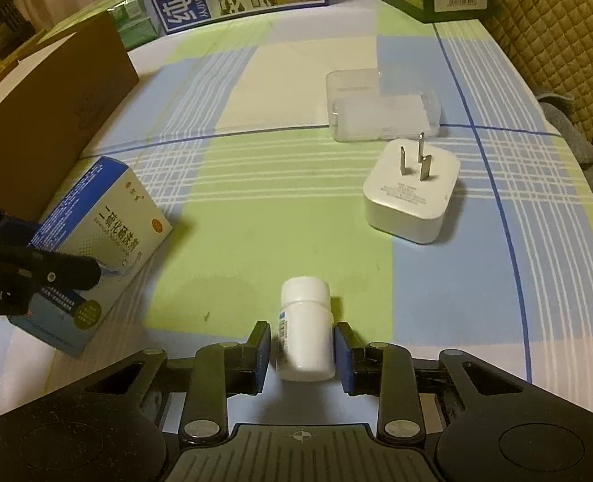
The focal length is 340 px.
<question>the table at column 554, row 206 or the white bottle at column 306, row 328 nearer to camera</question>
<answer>the white bottle</answer>
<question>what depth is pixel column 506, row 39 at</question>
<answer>46.4cm</answer>
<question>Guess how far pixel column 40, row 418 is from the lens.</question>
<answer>4.8cm</answer>
